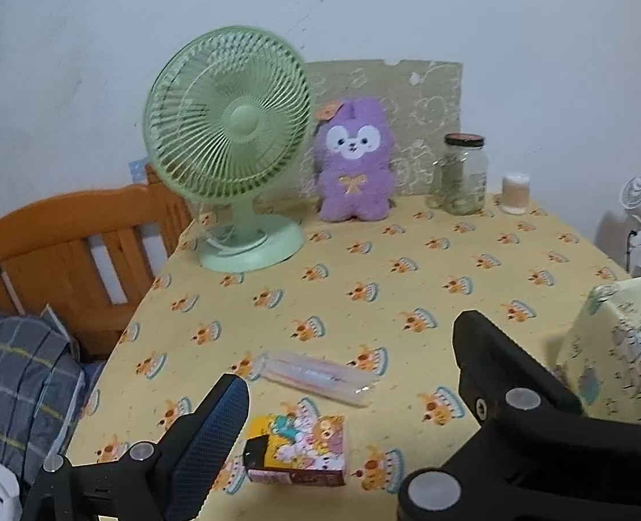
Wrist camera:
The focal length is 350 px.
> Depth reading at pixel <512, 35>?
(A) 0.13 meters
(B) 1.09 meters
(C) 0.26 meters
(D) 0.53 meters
(D) 0.53 meters
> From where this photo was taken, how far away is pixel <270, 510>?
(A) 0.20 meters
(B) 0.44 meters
(A) 0.20 meters
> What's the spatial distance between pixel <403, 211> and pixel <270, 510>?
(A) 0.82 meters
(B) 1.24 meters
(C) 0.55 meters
(C) 0.55 meters
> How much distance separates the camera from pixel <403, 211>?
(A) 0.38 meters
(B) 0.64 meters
(B) 0.64 meters
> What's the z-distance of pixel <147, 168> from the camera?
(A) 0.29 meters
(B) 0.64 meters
(B) 0.64 meters
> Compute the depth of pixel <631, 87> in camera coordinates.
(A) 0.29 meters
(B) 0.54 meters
(B) 0.54 meters
